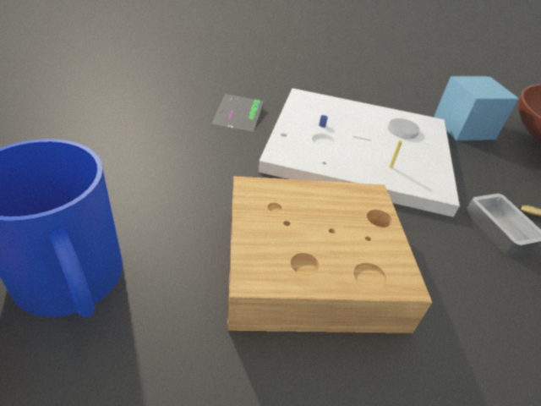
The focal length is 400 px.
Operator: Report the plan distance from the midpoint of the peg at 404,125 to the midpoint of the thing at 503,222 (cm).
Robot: 17 cm.
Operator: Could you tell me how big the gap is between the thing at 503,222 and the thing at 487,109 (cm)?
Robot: 13 cm.
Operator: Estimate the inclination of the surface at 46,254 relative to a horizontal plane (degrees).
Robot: 90°.
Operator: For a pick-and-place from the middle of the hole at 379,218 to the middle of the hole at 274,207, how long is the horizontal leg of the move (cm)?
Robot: 9 cm.
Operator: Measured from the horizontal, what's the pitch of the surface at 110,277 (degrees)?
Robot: 90°.
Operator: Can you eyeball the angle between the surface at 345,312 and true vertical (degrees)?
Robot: 0°.
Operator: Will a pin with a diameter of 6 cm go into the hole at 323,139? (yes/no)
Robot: No.
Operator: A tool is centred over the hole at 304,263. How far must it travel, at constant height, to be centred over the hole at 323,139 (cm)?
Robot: 22 cm.
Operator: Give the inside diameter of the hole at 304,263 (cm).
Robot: 2 cm.
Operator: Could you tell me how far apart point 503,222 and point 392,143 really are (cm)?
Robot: 15 cm.
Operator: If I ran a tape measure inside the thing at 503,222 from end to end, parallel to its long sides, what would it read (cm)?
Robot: 6 cm.
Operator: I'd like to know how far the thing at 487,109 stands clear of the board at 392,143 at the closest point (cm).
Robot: 1 cm.
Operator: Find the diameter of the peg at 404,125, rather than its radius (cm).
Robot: 4 cm.
